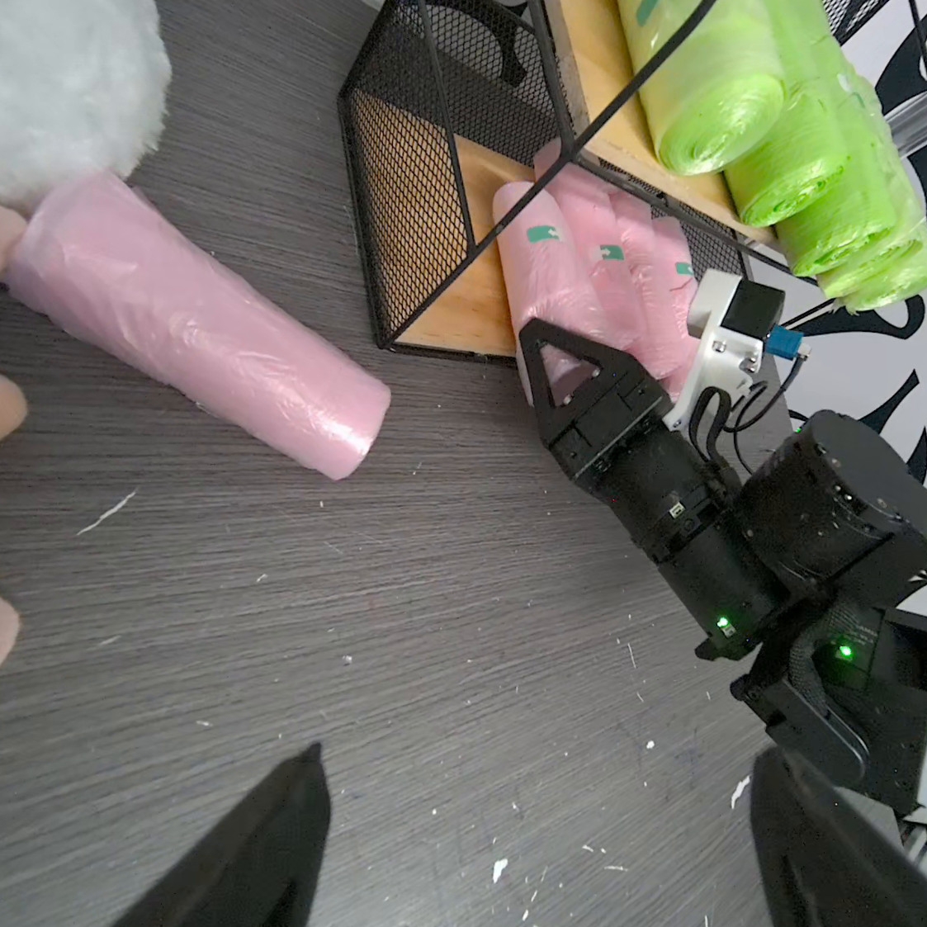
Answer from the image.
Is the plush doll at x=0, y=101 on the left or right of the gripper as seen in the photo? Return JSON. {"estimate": "left"}
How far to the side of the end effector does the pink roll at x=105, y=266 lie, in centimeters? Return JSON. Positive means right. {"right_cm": -15}
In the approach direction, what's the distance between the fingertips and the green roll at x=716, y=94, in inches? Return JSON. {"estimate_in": 7}
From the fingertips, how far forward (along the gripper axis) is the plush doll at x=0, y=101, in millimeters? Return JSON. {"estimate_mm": 135}
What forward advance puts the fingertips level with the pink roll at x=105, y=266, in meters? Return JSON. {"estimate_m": 0.14}
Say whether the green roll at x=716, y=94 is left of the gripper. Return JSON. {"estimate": false}
